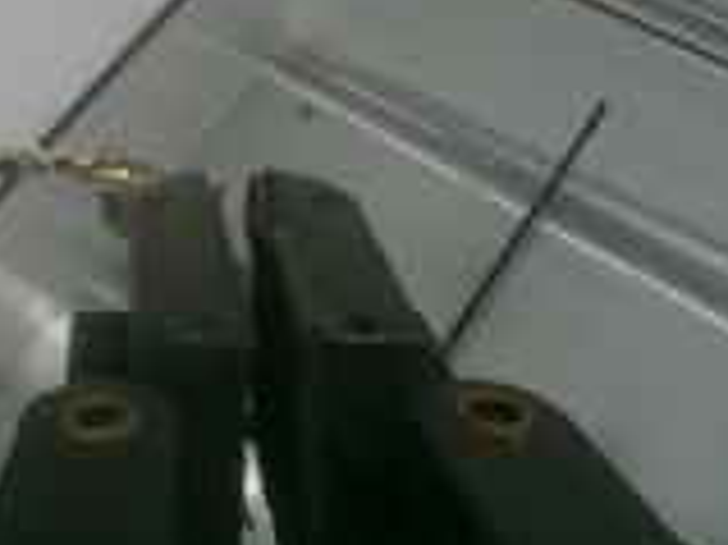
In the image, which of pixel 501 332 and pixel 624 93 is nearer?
pixel 501 332

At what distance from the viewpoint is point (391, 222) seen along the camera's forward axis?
7.29 inches

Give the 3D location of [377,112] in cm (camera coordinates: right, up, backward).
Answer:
(0.2, 3.1, -19.5)

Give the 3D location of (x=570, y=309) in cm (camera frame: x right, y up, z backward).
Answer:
(3.4, -0.6, -18.3)

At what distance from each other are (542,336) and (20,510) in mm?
130

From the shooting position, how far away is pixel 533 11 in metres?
0.207

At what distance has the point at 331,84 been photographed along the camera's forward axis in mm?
196

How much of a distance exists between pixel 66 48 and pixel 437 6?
0.249ft

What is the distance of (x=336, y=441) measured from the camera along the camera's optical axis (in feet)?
0.253

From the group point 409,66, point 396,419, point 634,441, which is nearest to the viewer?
point 396,419

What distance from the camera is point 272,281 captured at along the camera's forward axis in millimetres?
88

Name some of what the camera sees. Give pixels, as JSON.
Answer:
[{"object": "clear box", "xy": [643, 222]}]

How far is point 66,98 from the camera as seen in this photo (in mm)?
192

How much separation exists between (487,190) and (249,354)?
0.386 ft

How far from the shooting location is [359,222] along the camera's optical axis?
3.77 inches

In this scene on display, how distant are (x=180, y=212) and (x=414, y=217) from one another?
3.64 inches

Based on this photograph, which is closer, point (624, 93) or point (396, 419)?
point (396, 419)

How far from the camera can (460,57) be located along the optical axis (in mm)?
202
